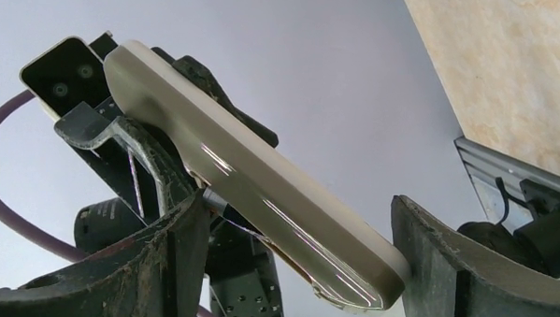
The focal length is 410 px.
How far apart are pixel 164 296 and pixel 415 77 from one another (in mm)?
653

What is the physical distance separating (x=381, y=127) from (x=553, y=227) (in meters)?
0.339

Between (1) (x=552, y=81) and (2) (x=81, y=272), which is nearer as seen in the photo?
(2) (x=81, y=272)

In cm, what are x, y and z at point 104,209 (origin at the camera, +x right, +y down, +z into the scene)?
(-12.2, 3.6, 29.5)

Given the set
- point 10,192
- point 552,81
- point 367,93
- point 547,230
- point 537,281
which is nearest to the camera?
point 537,281

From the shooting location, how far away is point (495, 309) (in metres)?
0.063

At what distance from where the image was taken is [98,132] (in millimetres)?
201

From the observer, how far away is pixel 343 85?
67.6 centimetres

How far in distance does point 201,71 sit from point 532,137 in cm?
42.5

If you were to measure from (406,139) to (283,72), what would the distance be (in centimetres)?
24.3

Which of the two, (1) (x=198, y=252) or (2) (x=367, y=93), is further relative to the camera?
(2) (x=367, y=93)

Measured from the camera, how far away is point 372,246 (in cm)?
11.2

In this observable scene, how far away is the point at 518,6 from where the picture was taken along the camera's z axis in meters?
0.337

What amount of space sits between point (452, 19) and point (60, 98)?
1.414ft

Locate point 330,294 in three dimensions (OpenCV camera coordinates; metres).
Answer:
(0.015, 0.041, 0.122)

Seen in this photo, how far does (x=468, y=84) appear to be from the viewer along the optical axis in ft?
1.715

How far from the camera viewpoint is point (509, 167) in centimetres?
51.5

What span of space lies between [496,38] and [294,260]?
1.262 ft

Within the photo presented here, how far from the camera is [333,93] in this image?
0.679 metres

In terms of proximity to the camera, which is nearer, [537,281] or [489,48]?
[537,281]

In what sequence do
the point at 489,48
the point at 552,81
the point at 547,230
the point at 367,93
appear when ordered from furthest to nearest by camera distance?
the point at 367,93 → the point at 489,48 → the point at 547,230 → the point at 552,81

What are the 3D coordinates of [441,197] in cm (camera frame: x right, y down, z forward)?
(29.7, 7.2, 71.9)

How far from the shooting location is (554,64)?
1.077 feet
